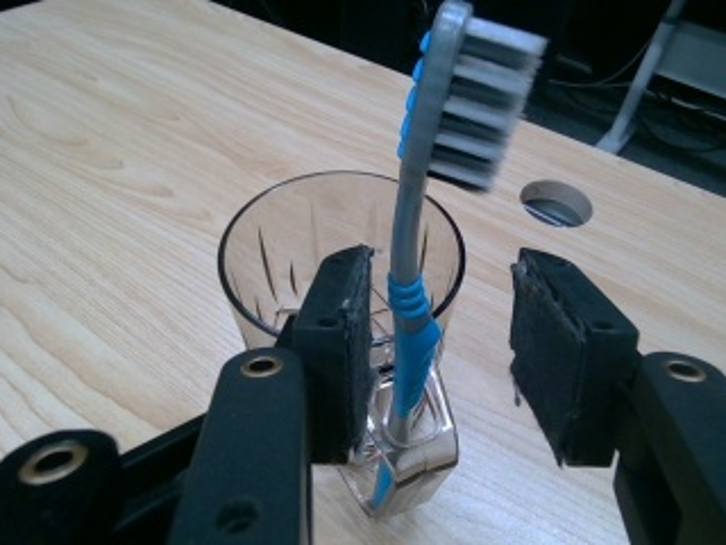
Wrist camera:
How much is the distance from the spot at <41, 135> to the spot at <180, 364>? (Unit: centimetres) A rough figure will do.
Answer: About 24 cm.
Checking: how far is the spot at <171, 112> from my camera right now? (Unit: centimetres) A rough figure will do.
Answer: Roughly 40 cm from the viewpoint.
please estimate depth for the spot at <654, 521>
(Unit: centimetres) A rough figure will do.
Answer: 6 cm from the camera.
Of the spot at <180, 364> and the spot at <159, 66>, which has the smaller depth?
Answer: The spot at <180, 364> is nearer the lens.
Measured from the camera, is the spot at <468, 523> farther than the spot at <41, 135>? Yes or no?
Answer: no
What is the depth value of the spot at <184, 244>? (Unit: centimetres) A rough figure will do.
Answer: I'd say 30 cm.
